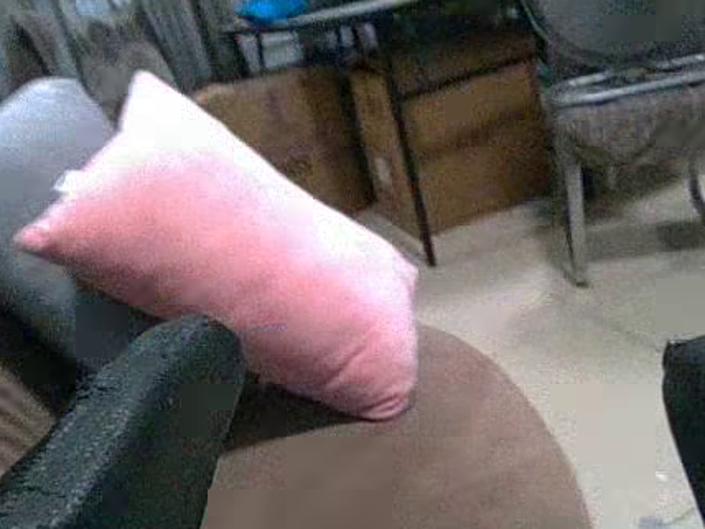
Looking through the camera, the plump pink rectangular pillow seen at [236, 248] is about 63.0 cm away.
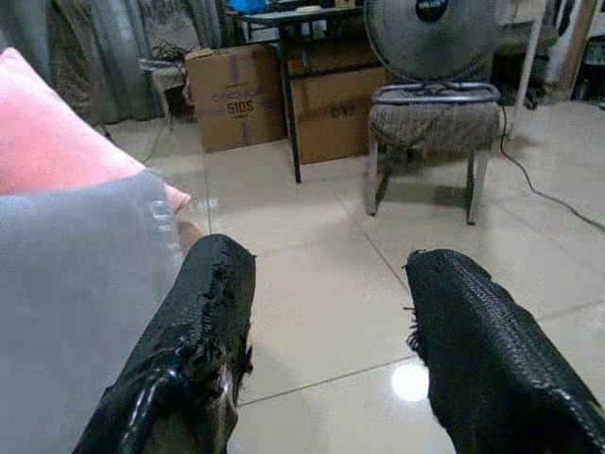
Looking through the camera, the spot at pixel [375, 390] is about 86.8 cm away.
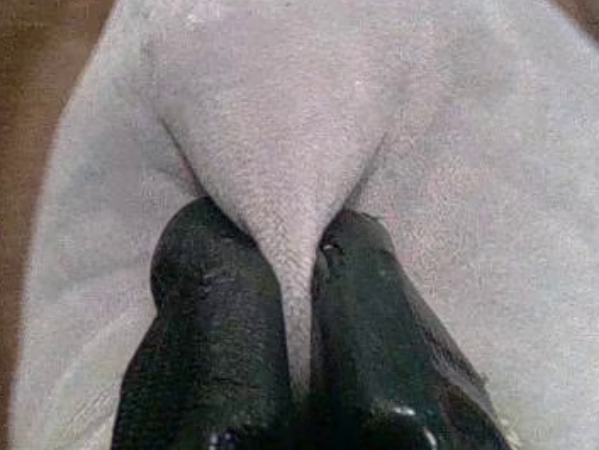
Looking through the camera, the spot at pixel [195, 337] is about 6.4 cm away.
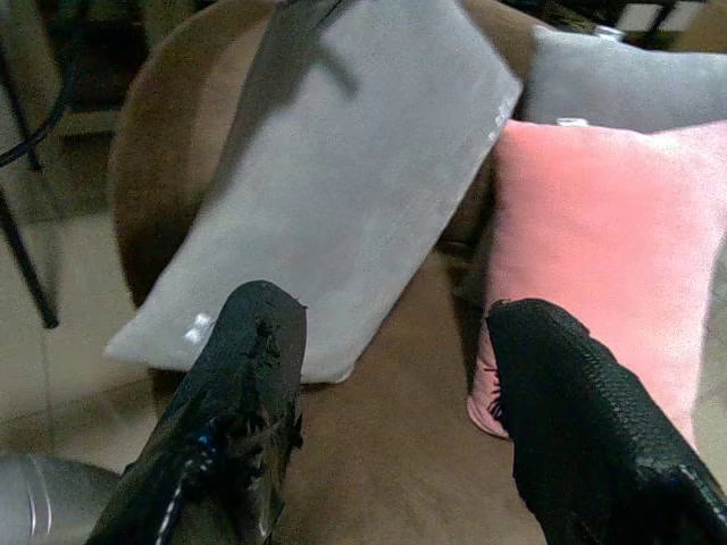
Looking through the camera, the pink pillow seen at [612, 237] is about 50.3 cm away.
